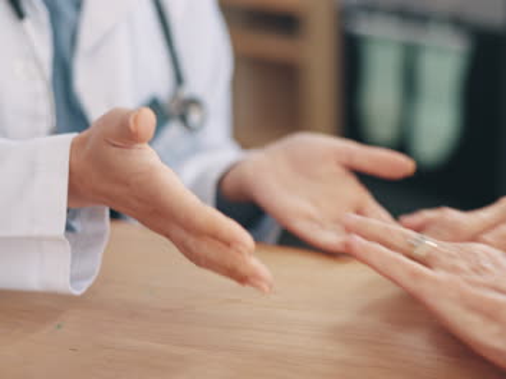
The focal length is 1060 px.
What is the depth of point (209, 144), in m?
1.146
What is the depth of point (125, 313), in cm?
77.8
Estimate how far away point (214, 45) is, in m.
1.161
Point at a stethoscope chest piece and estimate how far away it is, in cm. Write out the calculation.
Location: (187, 111)
Endpoints: (173, 96), (203, 125)
Size in pixels = √((203 − 173)² + (125 − 96)²) = 42 px
Physical size ≈ 4.2 cm
Depth = focal length × physical size ÷ size in pixels = 1060 × 4.2 ÷ 42 = 106.0 cm
